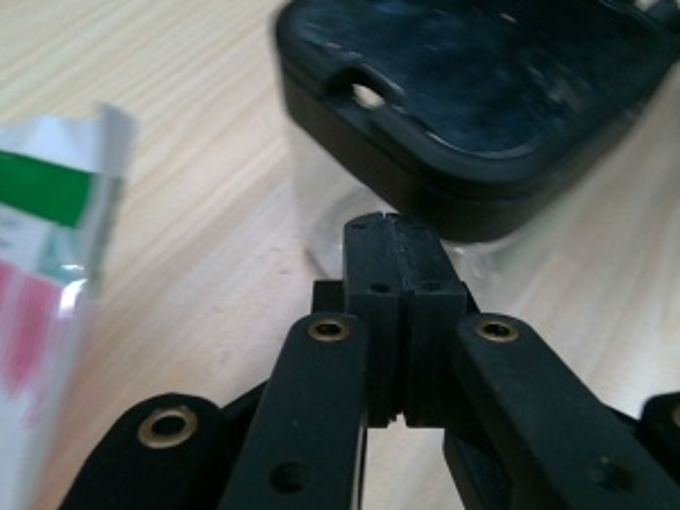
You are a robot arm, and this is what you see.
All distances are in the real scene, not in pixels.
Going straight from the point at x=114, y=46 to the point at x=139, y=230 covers 121 mm.
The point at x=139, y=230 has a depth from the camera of 188 mm.
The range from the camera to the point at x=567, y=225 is 187 mm.
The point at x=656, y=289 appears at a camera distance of 172 mm.
